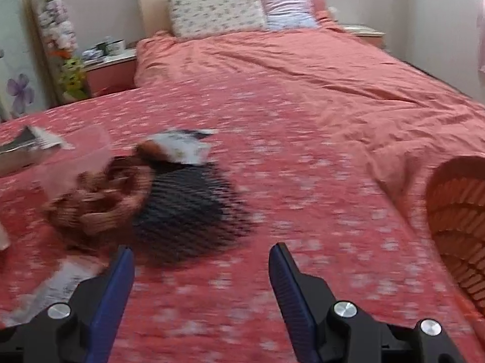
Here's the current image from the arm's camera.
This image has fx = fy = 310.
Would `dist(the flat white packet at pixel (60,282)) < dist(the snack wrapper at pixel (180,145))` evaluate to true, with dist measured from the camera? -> yes
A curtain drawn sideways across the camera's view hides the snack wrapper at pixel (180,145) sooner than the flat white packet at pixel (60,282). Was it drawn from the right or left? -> right
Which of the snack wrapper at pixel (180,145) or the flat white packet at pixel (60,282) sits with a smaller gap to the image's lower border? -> the flat white packet
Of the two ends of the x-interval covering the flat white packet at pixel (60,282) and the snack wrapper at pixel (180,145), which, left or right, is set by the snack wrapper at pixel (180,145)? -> right
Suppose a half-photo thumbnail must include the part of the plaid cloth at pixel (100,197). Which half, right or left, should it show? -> left
